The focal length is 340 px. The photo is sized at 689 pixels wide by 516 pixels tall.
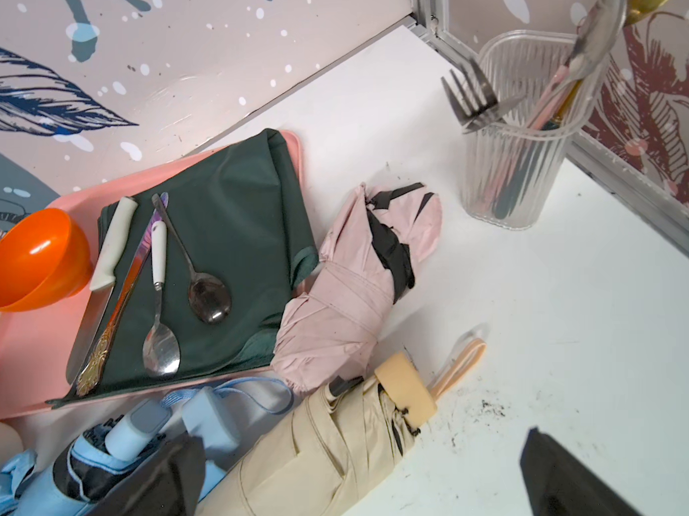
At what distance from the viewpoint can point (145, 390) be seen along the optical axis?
31.8cm

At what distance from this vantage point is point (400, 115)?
0.392m

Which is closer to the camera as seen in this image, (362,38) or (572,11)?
(572,11)

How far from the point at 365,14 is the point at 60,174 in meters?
0.472

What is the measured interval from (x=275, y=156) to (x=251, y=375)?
0.764 ft

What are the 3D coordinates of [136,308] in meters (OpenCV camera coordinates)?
(-0.221, 0.050, 0.367)

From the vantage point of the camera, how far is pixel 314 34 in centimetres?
48.2

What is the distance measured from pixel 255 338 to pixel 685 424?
1.023 feet

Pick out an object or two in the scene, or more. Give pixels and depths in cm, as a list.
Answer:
- beige umbrella (304, 470): 20.4 cm

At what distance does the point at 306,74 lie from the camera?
509 millimetres

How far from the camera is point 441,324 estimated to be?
0.276 metres

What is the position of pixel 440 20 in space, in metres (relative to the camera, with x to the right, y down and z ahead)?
(0.143, -0.328, 0.490)

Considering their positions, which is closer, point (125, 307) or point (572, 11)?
point (572, 11)

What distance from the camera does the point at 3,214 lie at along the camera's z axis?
0.472 m

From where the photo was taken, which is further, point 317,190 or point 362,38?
point 362,38

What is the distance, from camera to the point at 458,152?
1.138 feet

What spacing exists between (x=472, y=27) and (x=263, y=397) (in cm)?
49.9

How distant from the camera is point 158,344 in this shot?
0.332 meters
